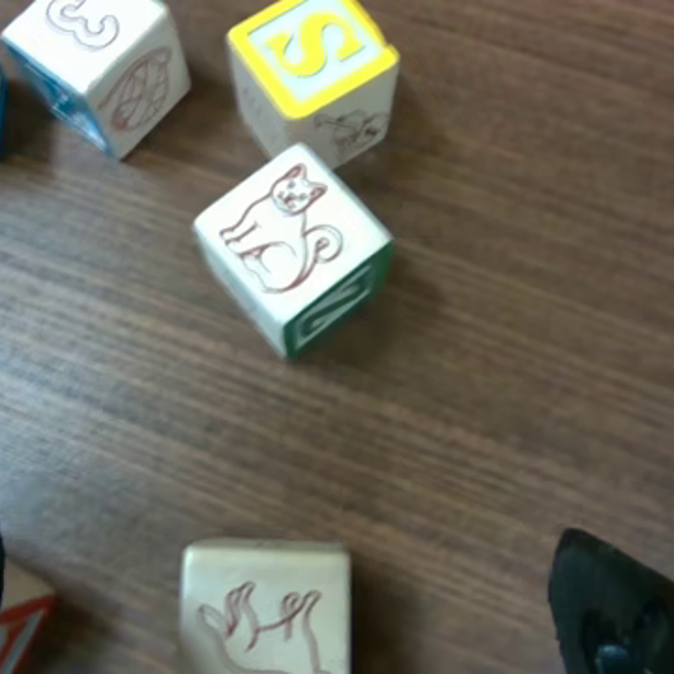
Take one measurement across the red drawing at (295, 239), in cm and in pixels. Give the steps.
Actual span ≈ 1.8 cm
Edge pixels: (261, 199), (316, 263)
Span in pixels = √((316 − 261)² + (263 − 199)²) = 84 px
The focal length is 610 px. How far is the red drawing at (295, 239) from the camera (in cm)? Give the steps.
Depth = focal length × actual span / span in pixels = 610 × 1.8 / 84 = 13.1 cm
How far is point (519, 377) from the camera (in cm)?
14.8
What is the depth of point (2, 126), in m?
0.17
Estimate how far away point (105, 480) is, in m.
0.15
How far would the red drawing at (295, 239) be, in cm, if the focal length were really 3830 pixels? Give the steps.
Depth = focal length × actual span / span in pixels = 3830 × 1.8 / 84 = 82.1 cm
